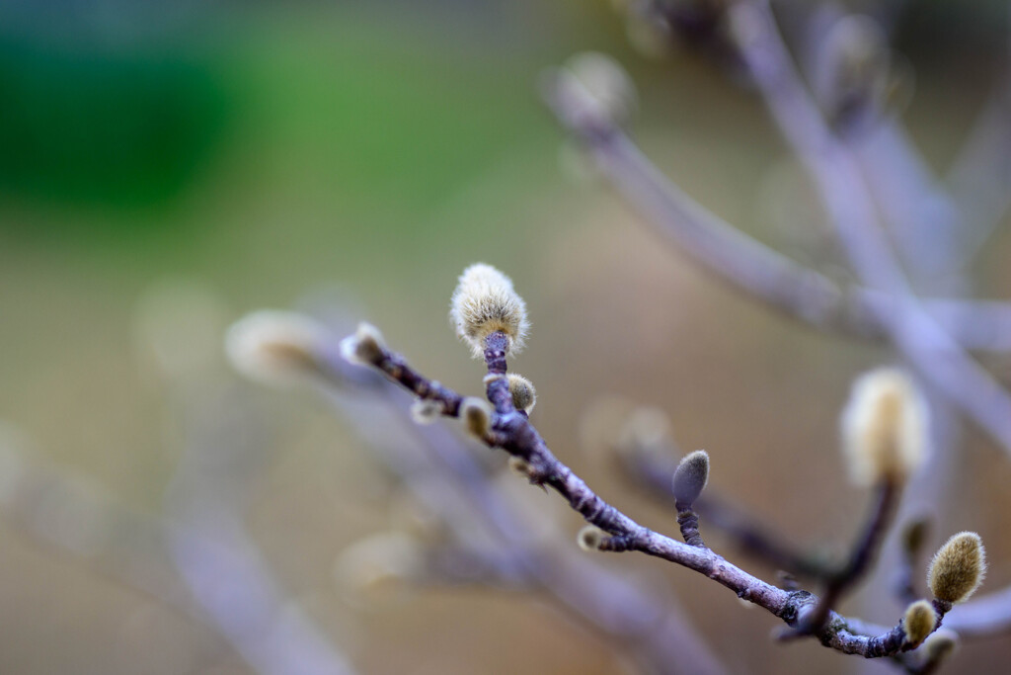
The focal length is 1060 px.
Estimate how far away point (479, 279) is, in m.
0.169
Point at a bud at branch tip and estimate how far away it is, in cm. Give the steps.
Location: (488, 308)
Endpoints: (465, 269), (513, 351)
Apparent span = sqrt((513 - 465)**2 + (351 - 269)**2) = 95 px
Actual span ~ 1.5 cm
Distance = focal length * actual span / apparent span = 1060 * 1.5 / 95 = 16.7 cm
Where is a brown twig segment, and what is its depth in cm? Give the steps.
Location: (631, 531)
Endpoints: (380, 356), (897, 651)
Apparent span = sqrt((897 - 380)**2 + (651 - 356)**2) = 595 px
Actual span ~ 9.2 cm
Distance = focal length * actual span / apparent span = 1060 * 9.2 / 595 = 16.4 cm
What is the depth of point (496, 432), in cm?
15.8
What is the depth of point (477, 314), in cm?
16.6
